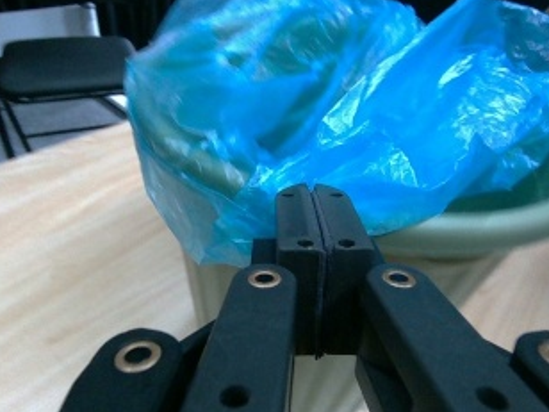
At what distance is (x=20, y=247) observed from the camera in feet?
1.125

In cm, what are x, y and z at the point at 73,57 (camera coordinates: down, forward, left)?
(-43.0, 111.5, 58.4)

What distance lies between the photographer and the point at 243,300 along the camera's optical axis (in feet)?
0.217

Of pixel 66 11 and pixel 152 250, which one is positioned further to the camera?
pixel 66 11

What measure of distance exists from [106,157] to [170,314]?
0.242 metres

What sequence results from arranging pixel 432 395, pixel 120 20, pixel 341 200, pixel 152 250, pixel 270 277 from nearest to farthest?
pixel 432 395 → pixel 270 277 → pixel 341 200 → pixel 152 250 → pixel 120 20

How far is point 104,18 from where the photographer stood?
1.963 metres

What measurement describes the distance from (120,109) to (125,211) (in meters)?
1.474

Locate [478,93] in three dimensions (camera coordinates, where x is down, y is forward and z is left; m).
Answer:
(-0.049, 0.169, -0.089)

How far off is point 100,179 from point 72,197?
38mm

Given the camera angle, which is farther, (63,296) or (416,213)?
(63,296)

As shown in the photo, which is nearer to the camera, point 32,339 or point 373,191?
point 373,191

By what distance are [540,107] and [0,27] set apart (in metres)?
1.878

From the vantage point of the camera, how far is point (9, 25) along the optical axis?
150.0 cm

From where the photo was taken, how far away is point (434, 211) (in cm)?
12.9

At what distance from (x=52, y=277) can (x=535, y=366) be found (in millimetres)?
350

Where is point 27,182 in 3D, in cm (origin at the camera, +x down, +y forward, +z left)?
(-2.5, 41.0, 26.4)

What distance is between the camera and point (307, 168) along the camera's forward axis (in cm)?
14.2

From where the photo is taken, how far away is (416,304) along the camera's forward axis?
0.067 m

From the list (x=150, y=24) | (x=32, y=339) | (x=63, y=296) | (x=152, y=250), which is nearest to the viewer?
(x=32, y=339)

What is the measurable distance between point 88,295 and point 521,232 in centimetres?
30.3

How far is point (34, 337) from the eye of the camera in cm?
28.0

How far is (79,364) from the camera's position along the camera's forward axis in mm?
268
